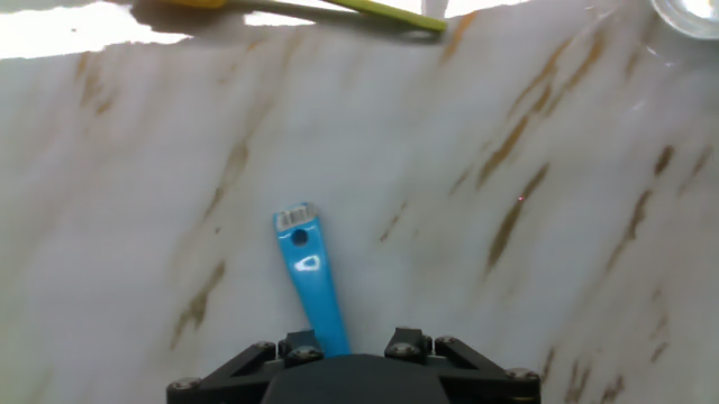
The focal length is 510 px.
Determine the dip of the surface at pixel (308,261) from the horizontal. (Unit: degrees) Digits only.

14

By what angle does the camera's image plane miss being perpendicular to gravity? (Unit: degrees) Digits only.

6

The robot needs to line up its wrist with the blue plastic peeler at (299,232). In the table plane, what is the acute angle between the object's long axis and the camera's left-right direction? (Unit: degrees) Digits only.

72

